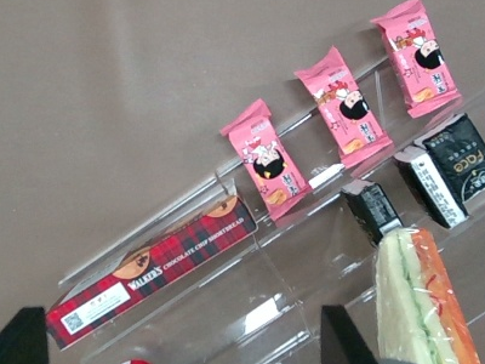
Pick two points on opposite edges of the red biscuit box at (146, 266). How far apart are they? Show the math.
True size ≈ 4.5 cm
Edge pixels: (136, 250), (159, 288)
Apparent size = √((159 − 136)² + (288 − 250)²) = 44 px
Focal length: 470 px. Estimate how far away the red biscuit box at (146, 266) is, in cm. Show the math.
Depth = focal length × true size ÷ apparent size = 470 × 4.5 ÷ 44 = 48.1 cm
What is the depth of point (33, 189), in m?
0.583
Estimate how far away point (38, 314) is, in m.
0.134
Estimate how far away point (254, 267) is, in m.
0.575
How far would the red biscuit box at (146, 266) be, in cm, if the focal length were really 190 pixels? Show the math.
Depth = focal length × true size ÷ apparent size = 190 × 4.5 ÷ 44 = 19.4 cm
